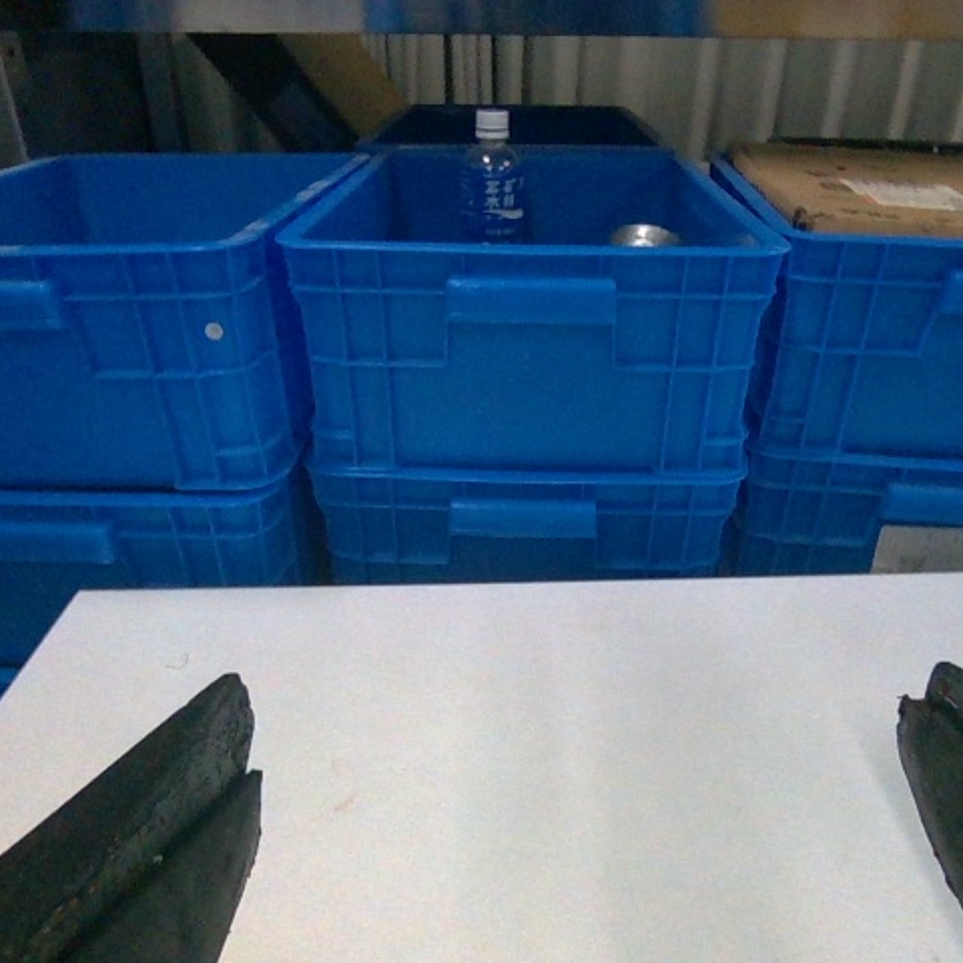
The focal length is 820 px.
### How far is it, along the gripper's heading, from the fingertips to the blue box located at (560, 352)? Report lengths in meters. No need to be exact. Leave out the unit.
0.42

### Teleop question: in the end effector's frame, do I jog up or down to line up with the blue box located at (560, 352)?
down

